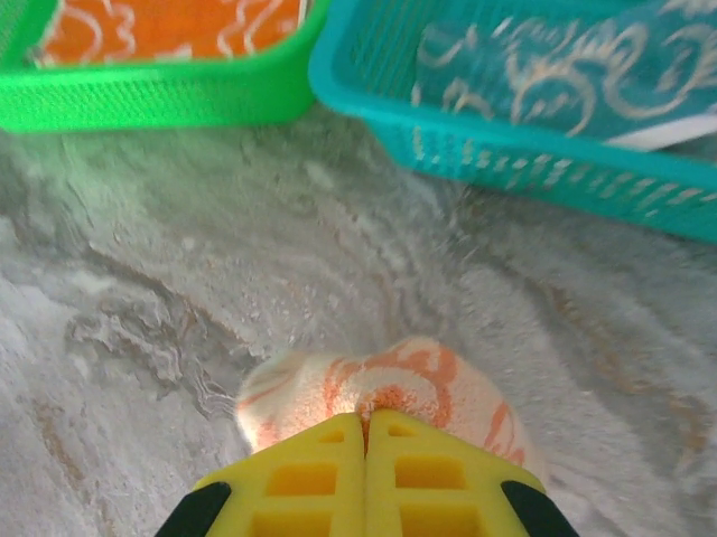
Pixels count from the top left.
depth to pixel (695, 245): 286 millimetres
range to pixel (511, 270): 297 millimetres
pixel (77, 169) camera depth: 378 millimetres
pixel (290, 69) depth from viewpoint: 280 millimetres
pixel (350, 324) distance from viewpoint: 298 millimetres
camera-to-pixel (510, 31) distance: 343 millimetres
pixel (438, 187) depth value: 325 millimetres
